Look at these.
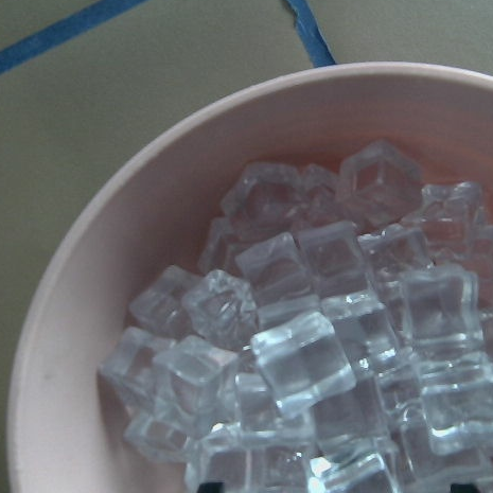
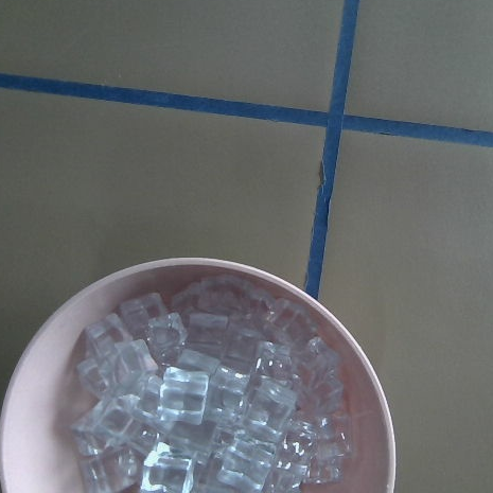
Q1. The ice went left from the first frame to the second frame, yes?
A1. Yes

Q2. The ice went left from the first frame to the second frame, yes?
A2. Yes

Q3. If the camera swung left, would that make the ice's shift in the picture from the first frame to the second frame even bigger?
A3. No

